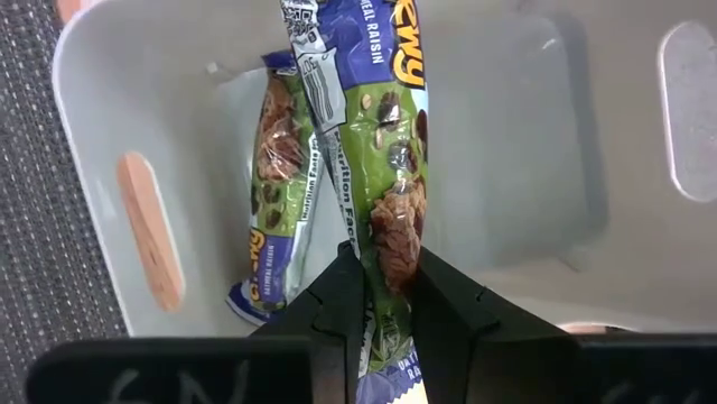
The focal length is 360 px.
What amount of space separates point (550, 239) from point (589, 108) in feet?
0.216

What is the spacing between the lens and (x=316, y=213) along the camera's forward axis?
18.4 cm

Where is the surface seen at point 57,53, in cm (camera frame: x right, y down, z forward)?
(-8.2, -4.0, 9.9)

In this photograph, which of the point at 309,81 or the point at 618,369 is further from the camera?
the point at 309,81

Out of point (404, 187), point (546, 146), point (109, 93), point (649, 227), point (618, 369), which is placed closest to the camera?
point (618, 369)

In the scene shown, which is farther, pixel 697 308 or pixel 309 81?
pixel 697 308

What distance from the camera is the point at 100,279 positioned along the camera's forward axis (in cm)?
19.6

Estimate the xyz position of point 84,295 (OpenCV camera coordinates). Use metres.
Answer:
(-0.147, 0.052, 0.197)

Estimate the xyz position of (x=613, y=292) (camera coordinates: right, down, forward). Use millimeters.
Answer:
(104, 37, 145)

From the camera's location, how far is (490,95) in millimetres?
179

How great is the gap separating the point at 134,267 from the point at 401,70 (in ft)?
0.342

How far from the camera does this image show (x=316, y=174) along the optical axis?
16.6 centimetres

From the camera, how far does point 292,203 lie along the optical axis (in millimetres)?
160

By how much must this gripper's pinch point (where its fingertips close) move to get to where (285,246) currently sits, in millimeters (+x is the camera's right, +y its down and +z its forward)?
(-41, 2, 51)

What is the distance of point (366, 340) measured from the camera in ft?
0.295

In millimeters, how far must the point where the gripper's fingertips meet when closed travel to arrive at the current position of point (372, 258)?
25

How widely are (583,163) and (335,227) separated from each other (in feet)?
0.412

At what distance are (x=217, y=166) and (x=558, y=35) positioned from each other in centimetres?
17.6

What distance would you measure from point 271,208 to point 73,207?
11.7 centimetres

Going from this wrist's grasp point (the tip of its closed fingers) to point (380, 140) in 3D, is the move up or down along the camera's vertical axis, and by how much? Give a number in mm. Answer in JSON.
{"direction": "up", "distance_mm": 32}

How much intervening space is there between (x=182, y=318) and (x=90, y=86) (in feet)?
0.277

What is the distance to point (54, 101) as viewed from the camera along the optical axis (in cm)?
18.4

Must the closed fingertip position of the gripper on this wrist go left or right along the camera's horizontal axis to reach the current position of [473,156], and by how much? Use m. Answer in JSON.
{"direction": "right", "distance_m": 0.049}

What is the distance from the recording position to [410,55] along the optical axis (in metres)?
0.085

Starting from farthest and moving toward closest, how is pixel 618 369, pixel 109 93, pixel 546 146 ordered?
pixel 546 146, pixel 109 93, pixel 618 369

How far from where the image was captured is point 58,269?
0.640 feet

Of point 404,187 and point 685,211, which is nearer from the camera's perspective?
point 404,187
